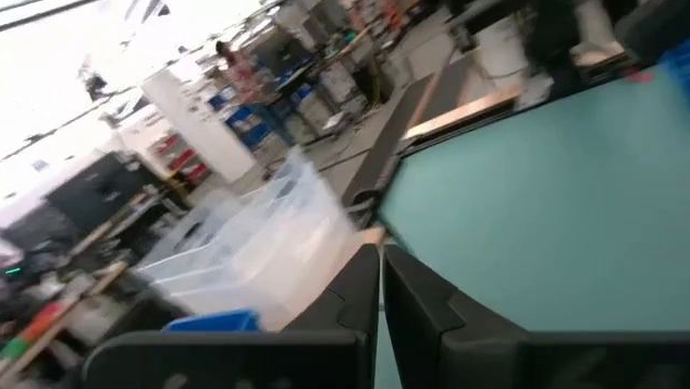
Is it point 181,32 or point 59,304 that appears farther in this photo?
point 181,32

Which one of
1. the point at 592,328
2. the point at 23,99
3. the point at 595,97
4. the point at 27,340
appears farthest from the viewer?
the point at 23,99

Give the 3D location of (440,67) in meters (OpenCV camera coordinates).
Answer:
(1.030, -1.380, 3.816)

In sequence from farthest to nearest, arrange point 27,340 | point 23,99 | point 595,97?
1. point 23,99
2. point 27,340
3. point 595,97

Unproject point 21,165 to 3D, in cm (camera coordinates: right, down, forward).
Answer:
(-312.1, -28.3, 339.8)

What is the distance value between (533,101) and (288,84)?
3.817 metres

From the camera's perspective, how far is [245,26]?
4546mm

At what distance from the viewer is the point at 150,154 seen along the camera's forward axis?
4.211 meters

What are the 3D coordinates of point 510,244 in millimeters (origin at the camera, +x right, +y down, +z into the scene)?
(221, 67, 467)

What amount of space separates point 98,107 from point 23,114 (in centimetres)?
63.3

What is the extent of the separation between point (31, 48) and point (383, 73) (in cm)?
357.4

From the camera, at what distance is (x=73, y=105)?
3754mm

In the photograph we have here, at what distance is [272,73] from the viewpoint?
416.9 centimetres

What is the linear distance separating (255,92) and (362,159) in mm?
1766

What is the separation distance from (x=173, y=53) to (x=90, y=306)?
120.71 inches

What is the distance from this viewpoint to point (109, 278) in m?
2.486

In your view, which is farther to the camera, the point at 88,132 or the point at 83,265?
the point at 88,132

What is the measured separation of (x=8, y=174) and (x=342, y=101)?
11.351 feet

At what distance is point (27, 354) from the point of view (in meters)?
2.139

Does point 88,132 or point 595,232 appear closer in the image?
point 595,232

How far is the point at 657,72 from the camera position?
56.2 centimetres

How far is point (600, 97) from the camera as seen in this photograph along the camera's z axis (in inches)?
23.69

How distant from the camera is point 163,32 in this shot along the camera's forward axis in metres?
4.136
